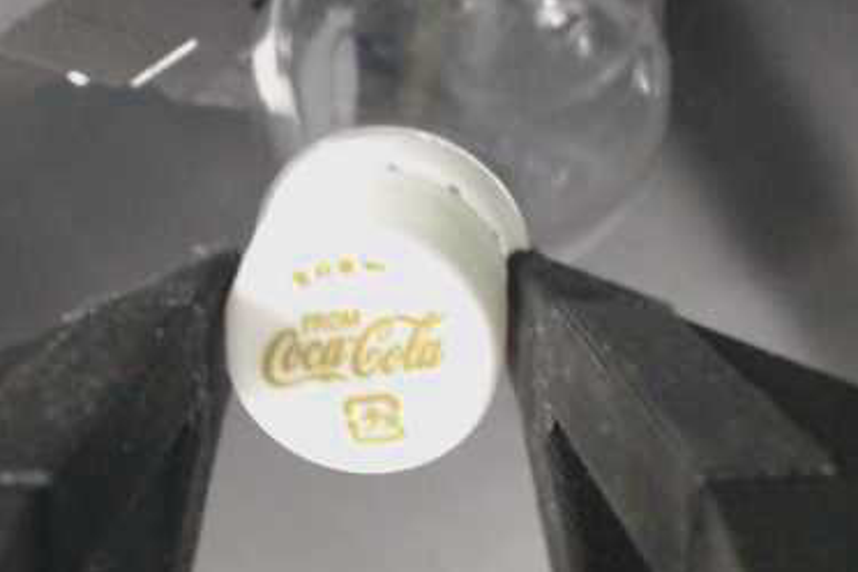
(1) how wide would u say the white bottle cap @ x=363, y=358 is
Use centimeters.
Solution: 3.1 centimeters
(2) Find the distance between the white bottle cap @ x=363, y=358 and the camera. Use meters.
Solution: 0.170 meters
